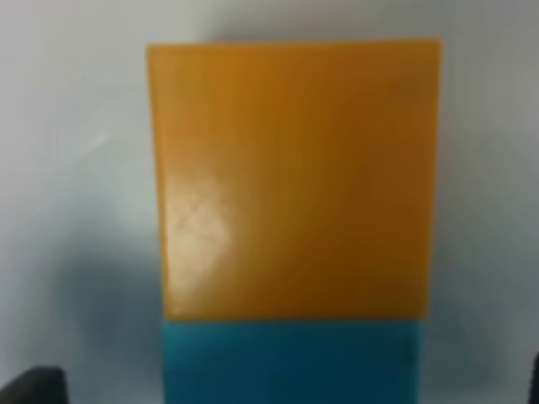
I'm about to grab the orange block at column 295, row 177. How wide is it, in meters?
Around 0.043 m.
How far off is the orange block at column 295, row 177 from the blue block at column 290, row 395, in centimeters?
Around 3.8 cm.
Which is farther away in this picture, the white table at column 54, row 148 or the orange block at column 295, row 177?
The white table.
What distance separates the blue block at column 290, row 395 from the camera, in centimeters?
Around 10.3 cm.
